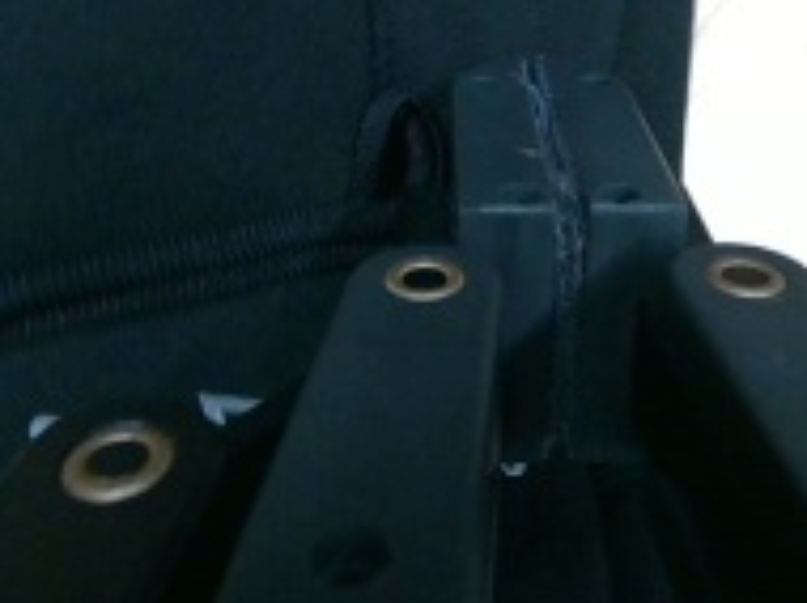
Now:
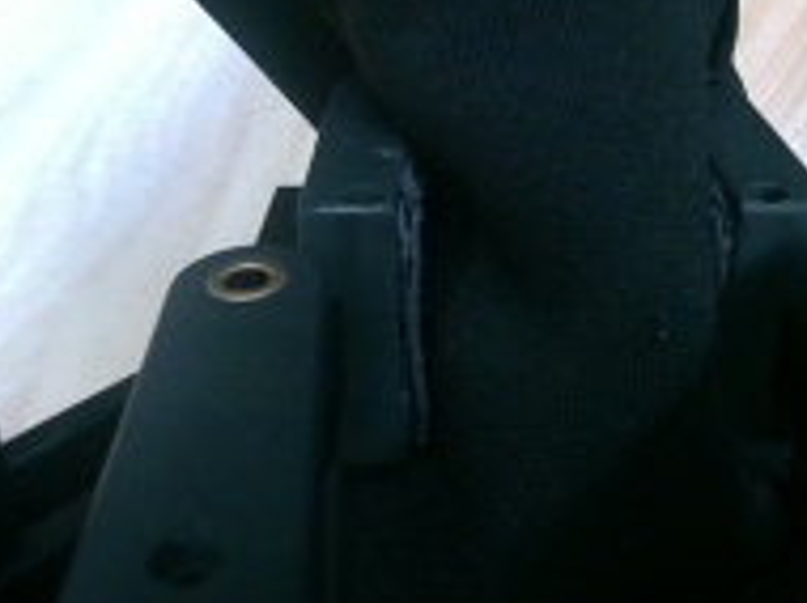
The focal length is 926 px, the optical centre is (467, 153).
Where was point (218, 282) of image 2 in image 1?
on the gripper
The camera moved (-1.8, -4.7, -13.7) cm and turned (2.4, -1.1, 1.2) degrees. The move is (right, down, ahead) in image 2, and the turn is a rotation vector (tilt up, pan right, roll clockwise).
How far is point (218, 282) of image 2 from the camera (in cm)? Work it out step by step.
In image 1: it moves with the camera, so can't triangulate
Depth ~ 7.7 cm
